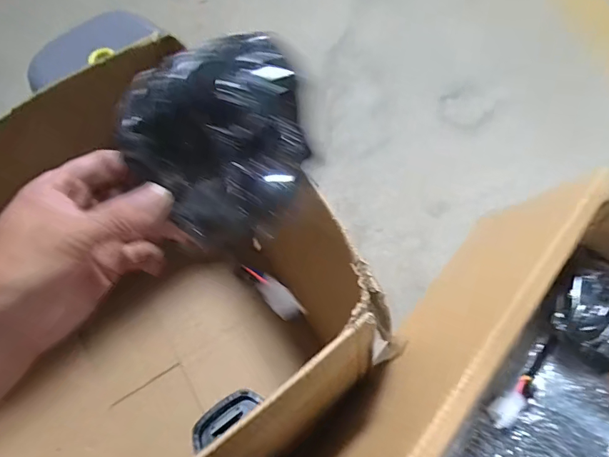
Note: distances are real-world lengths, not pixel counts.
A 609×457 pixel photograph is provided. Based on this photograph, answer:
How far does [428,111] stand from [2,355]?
92.0cm

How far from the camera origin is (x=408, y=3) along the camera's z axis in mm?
1126

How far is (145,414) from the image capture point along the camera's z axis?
701 mm

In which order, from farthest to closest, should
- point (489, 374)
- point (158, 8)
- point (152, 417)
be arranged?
point (158, 8), point (152, 417), point (489, 374)

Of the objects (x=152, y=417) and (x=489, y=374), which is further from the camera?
(x=152, y=417)

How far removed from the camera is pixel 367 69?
3.378 ft

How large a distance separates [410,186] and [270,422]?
0.655 meters

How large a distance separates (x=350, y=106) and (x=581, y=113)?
509 mm

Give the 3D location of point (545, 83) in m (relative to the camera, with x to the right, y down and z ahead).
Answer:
(0.550, -0.331, 1.001)

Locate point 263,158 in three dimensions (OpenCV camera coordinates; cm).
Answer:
(-2.5, -4.3, 26.9)

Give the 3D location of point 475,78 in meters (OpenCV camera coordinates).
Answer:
(0.393, -0.346, 1.009)

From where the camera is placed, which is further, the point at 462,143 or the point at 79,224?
the point at 462,143

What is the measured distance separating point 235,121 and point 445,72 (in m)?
0.897

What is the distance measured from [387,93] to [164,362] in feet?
2.400

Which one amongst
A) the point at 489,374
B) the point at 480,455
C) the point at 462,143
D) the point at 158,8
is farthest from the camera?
the point at 158,8

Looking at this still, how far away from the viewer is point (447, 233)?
0.811 meters

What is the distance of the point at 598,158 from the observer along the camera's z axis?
2.902ft

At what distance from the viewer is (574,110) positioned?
96.9 cm

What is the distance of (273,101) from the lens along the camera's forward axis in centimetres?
25.6

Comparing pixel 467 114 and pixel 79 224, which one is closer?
pixel 79 224

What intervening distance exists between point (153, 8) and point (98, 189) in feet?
3.671

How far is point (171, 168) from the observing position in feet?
0.885

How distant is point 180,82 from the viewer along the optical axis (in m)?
0.261
